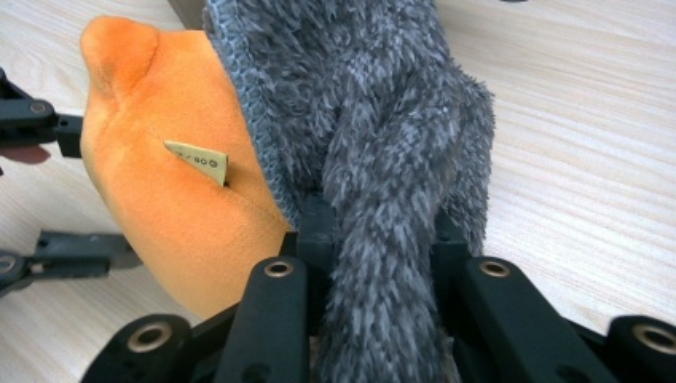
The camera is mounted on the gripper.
depth of the twisted grey fuzzy cloth at (383, 126):
0.091 m
distance camera to the point at (603, 265):
0.179 m
the point at (528, 19)/the point at (397, 176) closer to camera:
the point at (397, 176)
